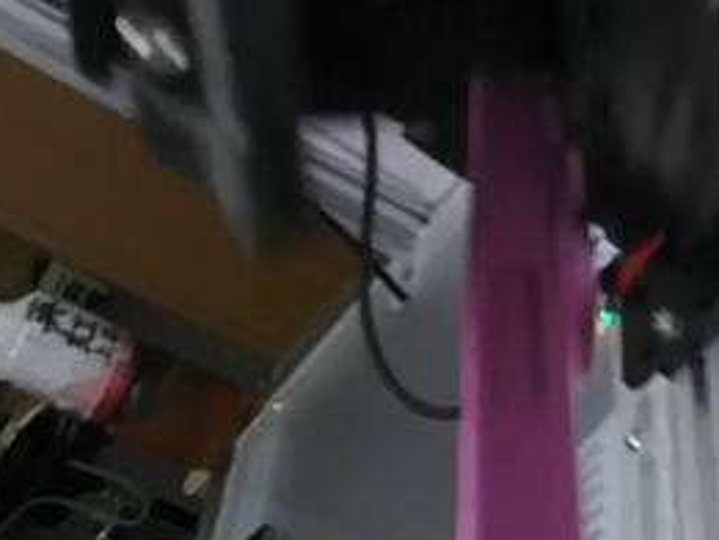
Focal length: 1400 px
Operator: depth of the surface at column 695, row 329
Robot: 52.5cm
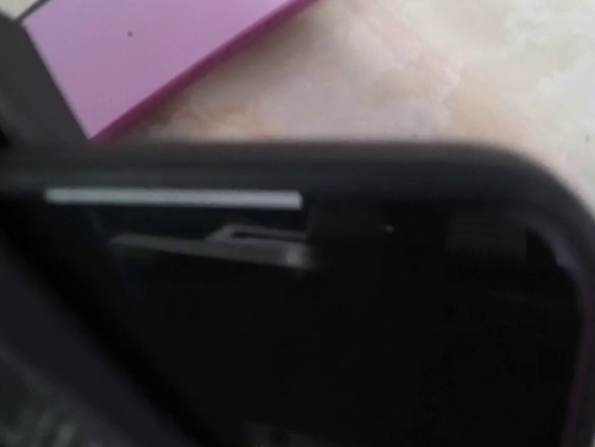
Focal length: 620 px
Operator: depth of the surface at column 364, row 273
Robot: 5.5cm
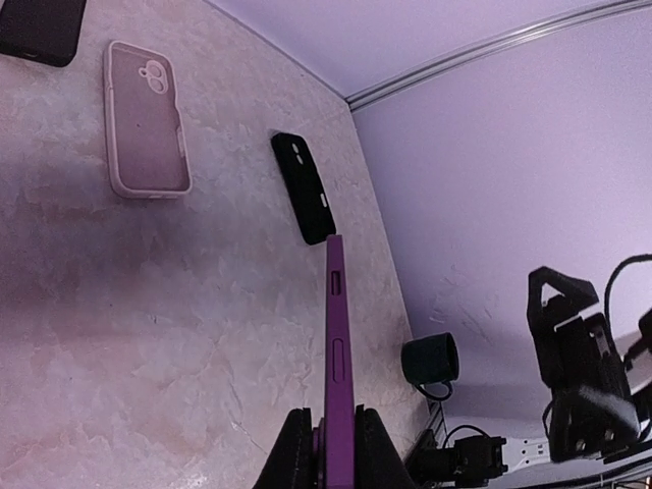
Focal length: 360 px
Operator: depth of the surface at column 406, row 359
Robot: 60.6cm
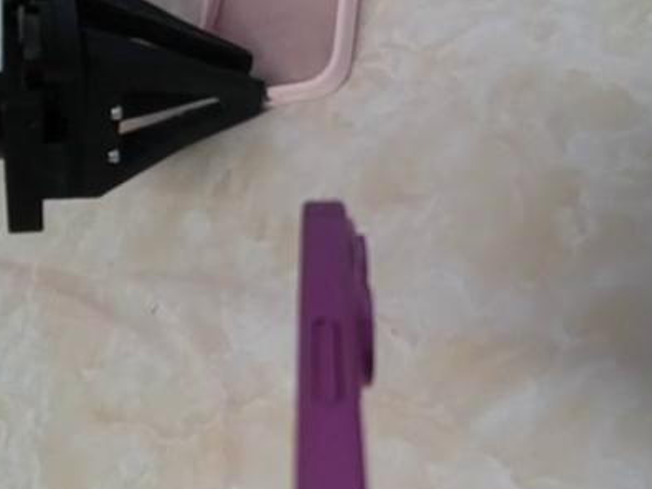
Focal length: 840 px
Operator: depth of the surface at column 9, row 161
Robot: 27.2cm
